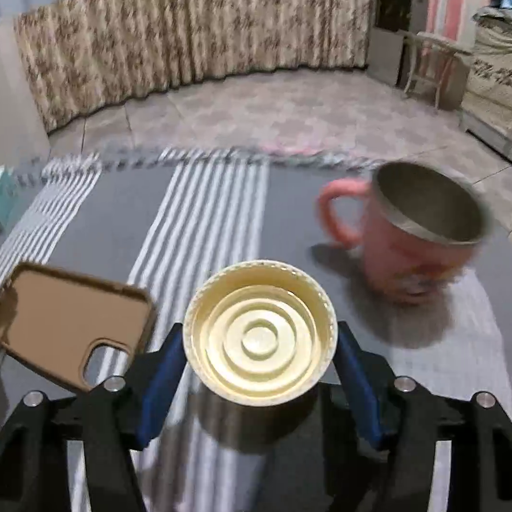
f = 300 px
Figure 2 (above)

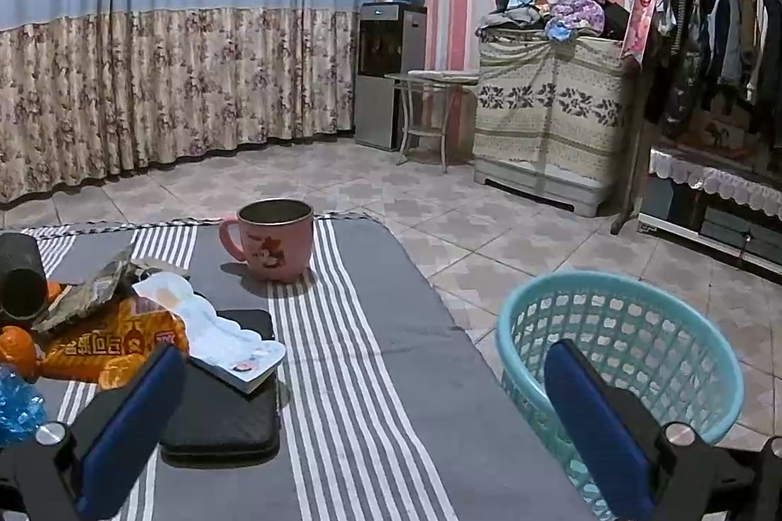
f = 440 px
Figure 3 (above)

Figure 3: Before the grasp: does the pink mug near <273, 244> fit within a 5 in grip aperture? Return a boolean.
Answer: true
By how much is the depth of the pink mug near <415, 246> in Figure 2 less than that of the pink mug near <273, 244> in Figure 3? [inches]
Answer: 11.0
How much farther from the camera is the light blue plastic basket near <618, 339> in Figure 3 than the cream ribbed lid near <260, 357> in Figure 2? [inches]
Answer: 12.4
